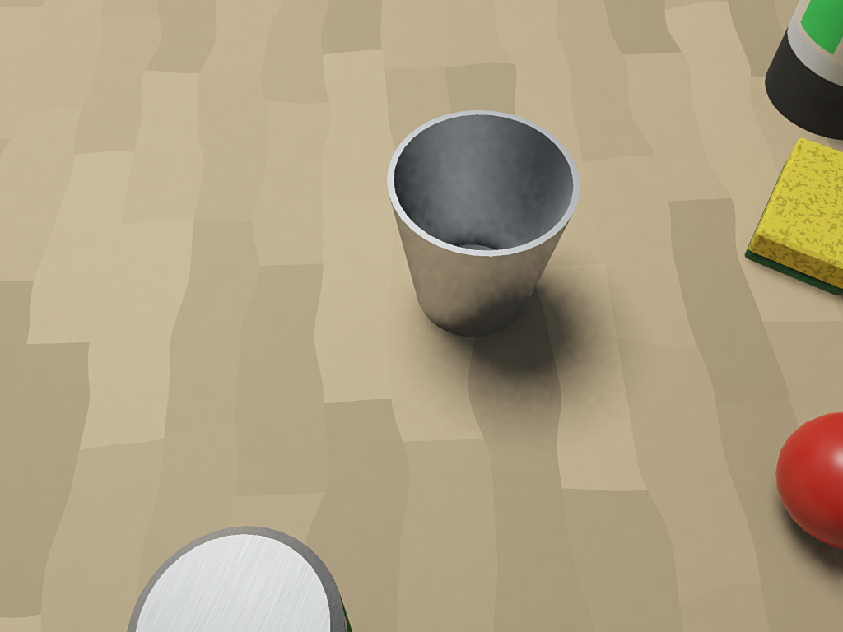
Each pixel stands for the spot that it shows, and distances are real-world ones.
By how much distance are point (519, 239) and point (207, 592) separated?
263 millimetres

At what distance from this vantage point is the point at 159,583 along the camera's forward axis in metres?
0.250

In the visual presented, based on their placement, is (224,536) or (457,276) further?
(457,276)

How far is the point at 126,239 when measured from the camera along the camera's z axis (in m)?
0.473

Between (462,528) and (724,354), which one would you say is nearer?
(462,528)

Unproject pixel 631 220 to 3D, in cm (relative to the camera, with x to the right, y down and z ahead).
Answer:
(12.4, -5.6, 48.2)

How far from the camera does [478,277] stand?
37.3 centimetres

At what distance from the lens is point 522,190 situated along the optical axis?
1.392 feet

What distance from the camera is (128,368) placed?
0.428 meters

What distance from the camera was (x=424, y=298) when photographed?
42.3cm

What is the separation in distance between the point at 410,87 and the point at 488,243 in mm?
143

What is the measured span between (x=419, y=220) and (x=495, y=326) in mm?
69

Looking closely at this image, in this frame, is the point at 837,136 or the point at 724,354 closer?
the point at 724,354

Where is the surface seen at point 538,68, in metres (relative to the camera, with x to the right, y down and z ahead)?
(0.080, -0.168, 0.552)

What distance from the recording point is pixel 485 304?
1.312 ft

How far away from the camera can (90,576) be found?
1.215 feet

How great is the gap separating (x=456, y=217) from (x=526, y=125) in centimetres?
7.3

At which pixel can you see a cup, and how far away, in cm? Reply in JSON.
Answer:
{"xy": [480, 207], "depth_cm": 44.5}
